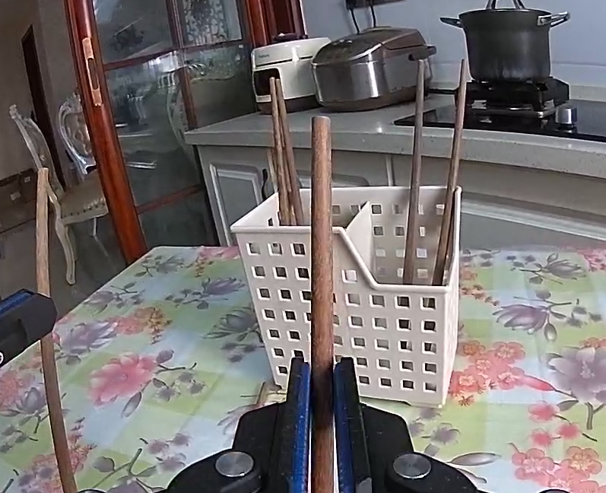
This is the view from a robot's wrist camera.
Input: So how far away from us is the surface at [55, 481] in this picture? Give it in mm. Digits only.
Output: 305
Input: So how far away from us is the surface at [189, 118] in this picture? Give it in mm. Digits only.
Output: 1632
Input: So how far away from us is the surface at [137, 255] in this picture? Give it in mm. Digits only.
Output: 1513
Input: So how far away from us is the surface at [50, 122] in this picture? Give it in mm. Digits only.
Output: 4556
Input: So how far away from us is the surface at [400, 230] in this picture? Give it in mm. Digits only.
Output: 361
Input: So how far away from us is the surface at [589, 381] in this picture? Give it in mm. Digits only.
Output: 315
